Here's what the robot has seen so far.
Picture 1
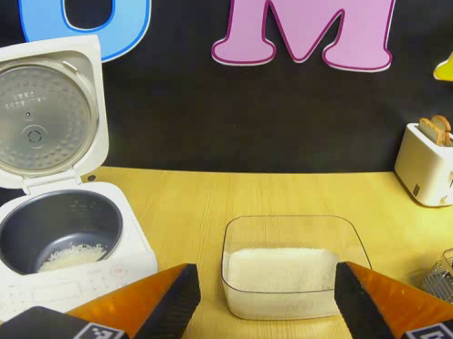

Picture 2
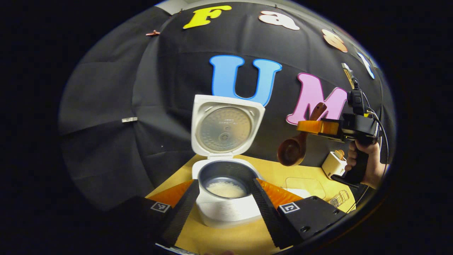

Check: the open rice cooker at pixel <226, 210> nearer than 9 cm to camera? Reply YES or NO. NO
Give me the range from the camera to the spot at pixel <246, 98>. The camera is 50.0 cm from the spot at pixel <246, 98>.
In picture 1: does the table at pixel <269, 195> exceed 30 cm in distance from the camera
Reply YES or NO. YES
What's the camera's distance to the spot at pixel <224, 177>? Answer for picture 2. 43.9 cm, roughly.
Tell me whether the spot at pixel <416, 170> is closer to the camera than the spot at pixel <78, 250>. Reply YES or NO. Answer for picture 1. NO
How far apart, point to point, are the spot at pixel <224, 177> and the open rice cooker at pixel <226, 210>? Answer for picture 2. I'd say 27.5 cm.
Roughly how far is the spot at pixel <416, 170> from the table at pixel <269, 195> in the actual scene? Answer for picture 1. Approximately 37.0 cm.
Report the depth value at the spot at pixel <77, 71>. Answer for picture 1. The spot at pixel <77, 71> sits about 34.8 cm away.
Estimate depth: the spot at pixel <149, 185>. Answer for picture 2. The depth is 58.2 cm.
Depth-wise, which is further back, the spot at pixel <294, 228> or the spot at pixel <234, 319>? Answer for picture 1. The more distant is the spot at pixel <294, 228>.
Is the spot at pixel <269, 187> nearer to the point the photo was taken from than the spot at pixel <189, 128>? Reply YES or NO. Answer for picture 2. YES
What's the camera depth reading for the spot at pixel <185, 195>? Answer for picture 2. Estimated at 9.5 cm.
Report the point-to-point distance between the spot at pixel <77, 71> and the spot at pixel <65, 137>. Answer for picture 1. About 11.5 cm, straight-line.
